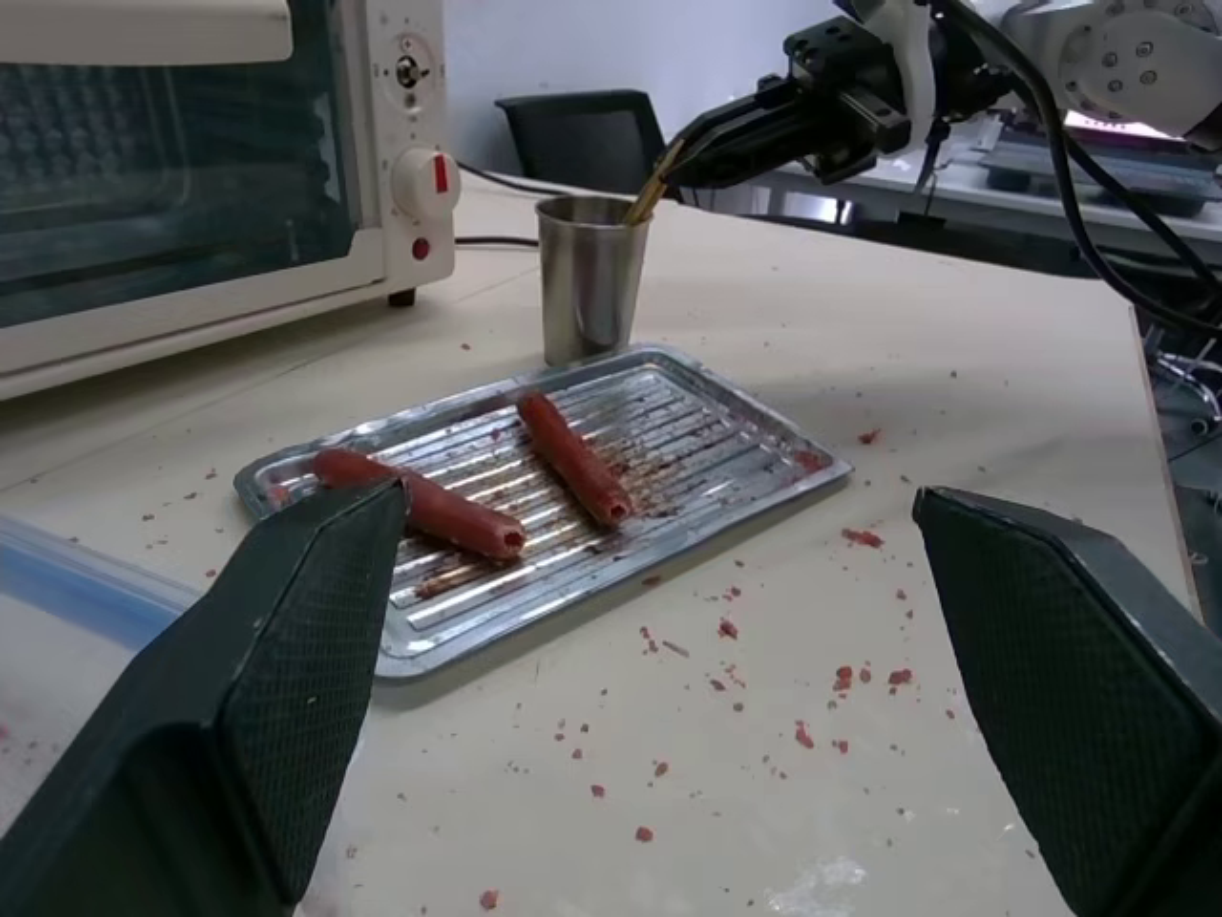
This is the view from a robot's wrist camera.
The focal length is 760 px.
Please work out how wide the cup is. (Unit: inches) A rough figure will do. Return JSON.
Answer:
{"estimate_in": 2}
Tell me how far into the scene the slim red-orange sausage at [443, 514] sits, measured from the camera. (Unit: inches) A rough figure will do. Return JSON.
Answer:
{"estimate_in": 10}
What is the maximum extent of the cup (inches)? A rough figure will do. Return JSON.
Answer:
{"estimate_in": 3}
